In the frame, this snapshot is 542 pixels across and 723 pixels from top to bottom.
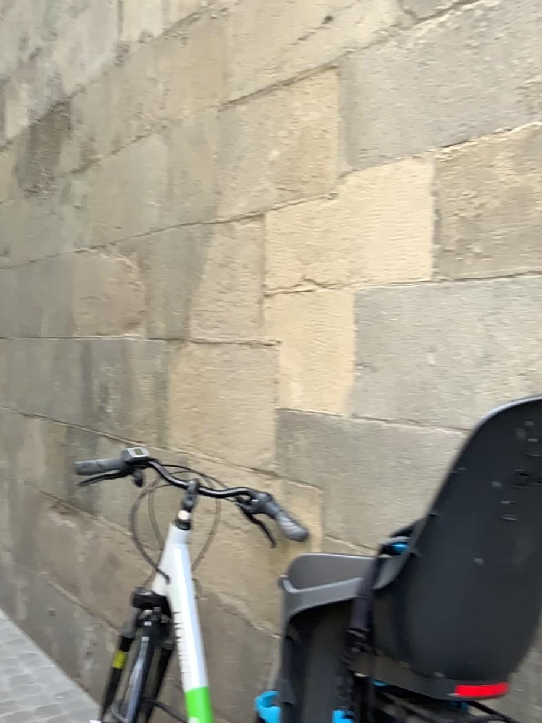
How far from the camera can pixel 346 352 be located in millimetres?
2180

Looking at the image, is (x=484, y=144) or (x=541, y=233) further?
(x=484, y=144)

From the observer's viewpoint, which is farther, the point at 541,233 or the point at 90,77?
the point at 90,77

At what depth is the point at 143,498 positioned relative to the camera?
3.23m

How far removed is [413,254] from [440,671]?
0.89m

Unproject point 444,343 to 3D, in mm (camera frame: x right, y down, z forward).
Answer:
(350, -36, 1915)

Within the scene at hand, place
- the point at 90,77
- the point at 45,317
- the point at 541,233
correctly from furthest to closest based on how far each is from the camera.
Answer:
the point at 45,317
the point at 90,77
the point at 541,233

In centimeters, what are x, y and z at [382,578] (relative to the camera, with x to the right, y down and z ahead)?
(17, 33, 144)

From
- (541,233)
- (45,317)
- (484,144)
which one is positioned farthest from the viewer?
(45,317)

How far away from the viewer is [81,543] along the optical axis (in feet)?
11.9

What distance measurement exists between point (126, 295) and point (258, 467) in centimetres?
101

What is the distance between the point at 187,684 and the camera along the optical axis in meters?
2.22

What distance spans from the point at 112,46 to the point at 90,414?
1391 mm

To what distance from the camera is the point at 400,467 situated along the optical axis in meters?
2.03

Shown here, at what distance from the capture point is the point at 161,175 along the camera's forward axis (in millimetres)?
3051

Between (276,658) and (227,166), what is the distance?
53.1 inches

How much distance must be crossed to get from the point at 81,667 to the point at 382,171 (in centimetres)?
230

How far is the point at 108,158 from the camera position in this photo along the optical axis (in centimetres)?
346

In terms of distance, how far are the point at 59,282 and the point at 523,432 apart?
291 cm

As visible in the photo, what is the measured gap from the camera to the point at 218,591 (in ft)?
8.46

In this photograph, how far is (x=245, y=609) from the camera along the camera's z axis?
255cm

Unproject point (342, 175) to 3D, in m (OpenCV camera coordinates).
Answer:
(0.17, -0.44, 2.21)
